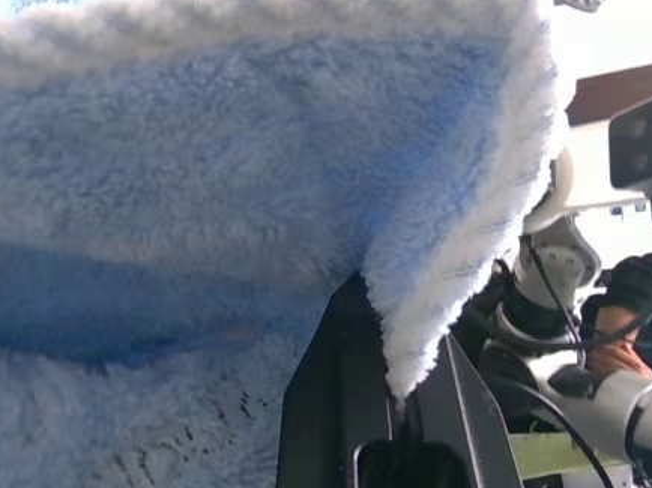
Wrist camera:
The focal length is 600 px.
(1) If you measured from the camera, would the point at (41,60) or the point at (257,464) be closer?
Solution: point at (41,60)
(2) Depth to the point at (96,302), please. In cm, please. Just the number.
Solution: 11.5
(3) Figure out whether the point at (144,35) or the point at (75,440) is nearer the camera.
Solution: point at (144,35)
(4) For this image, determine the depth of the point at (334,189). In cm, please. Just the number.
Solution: 10.3
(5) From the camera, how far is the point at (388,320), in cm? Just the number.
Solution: 10.0
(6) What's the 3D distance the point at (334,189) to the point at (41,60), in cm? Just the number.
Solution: 4.8
